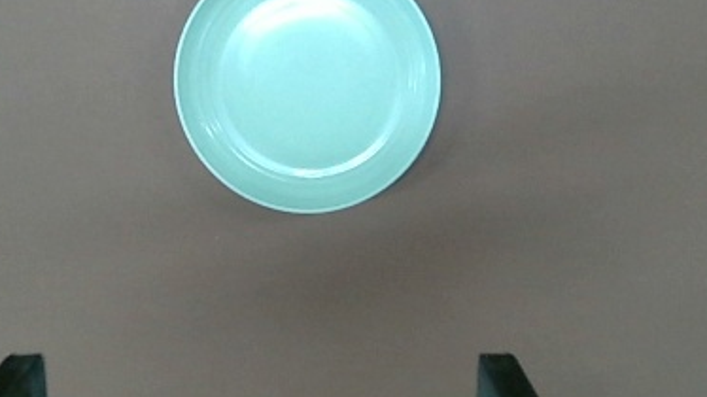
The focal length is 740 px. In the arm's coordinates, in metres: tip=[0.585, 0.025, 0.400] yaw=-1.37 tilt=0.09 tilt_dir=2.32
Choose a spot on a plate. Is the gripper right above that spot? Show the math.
Plate: pixel (307, 65)
Spot straight below the gripper: (336, 104)
Gap right in the image: about -0.022 m
Gap up in the image: about 0.030 m
Image right, in the arm's axes = (cos(yaw), sin(yaw)) = (cos(-1.37), sin(-1.37)) = (0.199, -0.980)
Image up, in the arm's axes = (-sin(yaw), cos(yaw)) = (0.980, 0.199)
Move = gap right * image right + gap up * image up = -0.022 * (0.199, -0.980) + 0.030 * (0.980, 0.199) = (0.025, 0.028) m
Goal = tip + move = (0.585, 0.025) + (0.025, 0.028) = (0.610, 0.053) m
Distance to move = sqrt(0.025^2 + 0.028^2) = 0.038 m
Lined up (within 0.02 m)? 0.038 >= 0.02, so no
